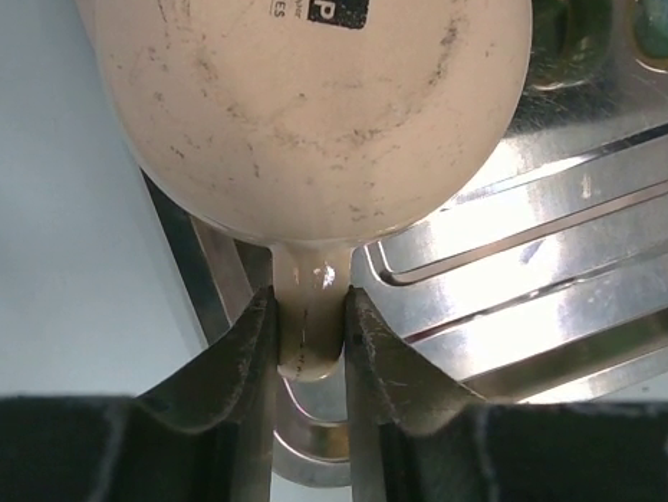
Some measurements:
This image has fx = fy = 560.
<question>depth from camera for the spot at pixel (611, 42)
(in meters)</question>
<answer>approx. 0.197 m</answer>
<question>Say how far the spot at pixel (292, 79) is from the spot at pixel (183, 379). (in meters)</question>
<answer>approx. 0.054 m</answer>
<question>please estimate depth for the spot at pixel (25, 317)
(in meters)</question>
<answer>approx. 0.190 m</answer>
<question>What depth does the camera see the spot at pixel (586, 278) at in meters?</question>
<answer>approx. 0.213 m</answer>
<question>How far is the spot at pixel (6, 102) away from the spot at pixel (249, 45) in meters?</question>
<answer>approx. 0.119 m</answer>
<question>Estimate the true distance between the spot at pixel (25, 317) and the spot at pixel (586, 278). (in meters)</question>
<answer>approx. 0.203 m</answer>
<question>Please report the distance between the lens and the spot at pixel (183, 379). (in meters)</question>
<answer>approx. 0.086 m</answer>
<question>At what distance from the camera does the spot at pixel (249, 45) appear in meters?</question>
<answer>approx. 0.097 m</answer>
